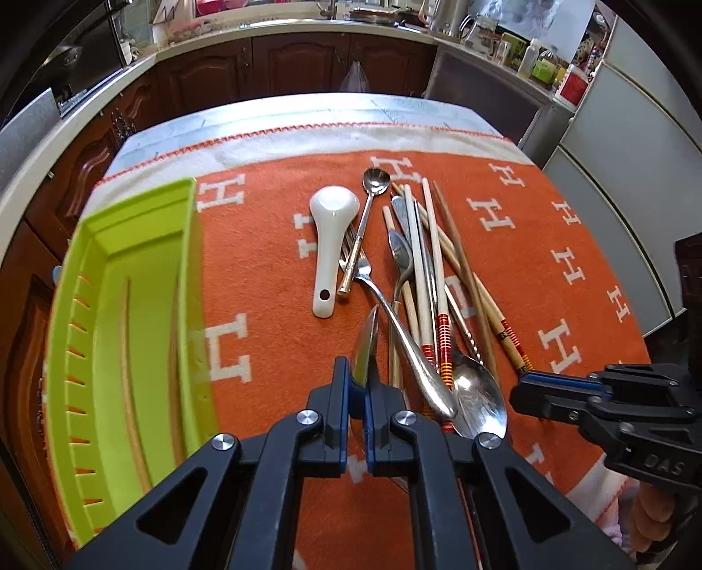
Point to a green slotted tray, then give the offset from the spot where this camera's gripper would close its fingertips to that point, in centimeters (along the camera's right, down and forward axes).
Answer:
(131, 333), offset (-15.5, -1.0, 1.4)

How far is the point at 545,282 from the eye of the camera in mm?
211

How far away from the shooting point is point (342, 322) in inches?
6.72

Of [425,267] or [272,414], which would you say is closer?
[272,414]

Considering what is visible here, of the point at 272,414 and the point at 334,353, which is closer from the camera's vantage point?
the point at 272,414

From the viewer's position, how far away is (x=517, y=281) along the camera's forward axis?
0.206 metres

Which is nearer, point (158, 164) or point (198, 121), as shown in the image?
point (158, 164)

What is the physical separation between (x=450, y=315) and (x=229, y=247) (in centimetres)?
17.0

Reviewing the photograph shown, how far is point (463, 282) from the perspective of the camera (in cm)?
19.6

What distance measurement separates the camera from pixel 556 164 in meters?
0.522

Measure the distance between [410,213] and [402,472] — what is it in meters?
0.193

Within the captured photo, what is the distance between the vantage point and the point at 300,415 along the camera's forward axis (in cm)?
8.1

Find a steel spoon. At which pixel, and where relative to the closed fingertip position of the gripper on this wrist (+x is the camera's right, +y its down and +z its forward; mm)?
[364, 346], offset (7, -14, -19)

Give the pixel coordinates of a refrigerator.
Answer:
(623,144)

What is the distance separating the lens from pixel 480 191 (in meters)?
0.261

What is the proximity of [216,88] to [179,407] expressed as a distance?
3.506 ft

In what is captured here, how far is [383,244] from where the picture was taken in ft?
0.672

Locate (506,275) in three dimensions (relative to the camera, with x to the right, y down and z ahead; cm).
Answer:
(13.7, -2.0, 20.7)

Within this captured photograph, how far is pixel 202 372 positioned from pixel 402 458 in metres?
0.116

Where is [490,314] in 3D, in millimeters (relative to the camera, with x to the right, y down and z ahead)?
(104, 12, 181)
